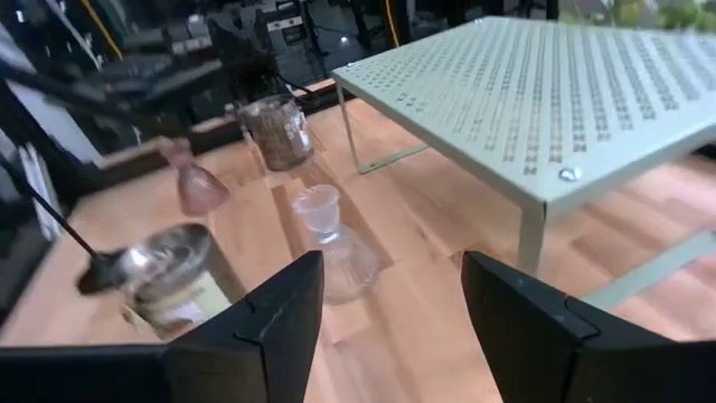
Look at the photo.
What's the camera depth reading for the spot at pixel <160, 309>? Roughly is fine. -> Looks like 26 cm.
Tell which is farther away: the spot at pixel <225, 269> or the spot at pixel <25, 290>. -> The spot at pixel <25, 290>, I'd say.
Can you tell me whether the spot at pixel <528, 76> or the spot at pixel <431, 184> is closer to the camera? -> The spot at pixel <528, 76> is the nearer one.
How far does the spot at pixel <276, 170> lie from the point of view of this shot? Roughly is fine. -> It's 56 cm away.
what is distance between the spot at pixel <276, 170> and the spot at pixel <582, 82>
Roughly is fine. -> I get 42 cm.
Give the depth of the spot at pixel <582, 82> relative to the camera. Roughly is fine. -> Close to 26 cm.
